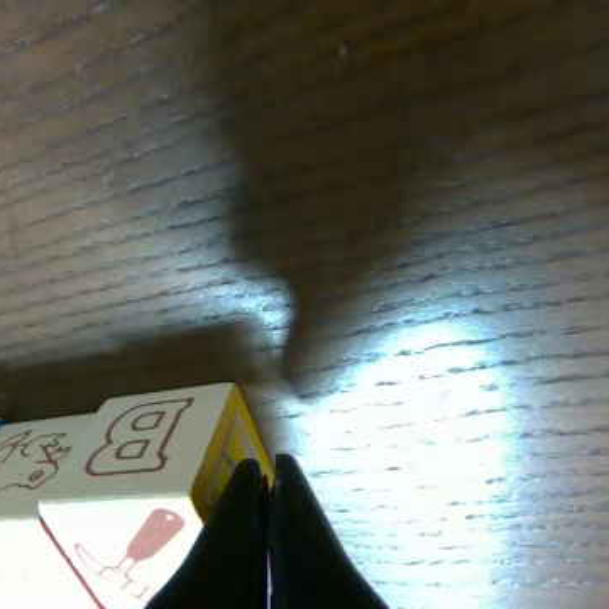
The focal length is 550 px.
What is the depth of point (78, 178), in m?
0.094
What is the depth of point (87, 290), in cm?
10.5
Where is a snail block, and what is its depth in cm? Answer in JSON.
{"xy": [166, 442], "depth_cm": 9.9}
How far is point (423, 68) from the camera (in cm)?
7.5
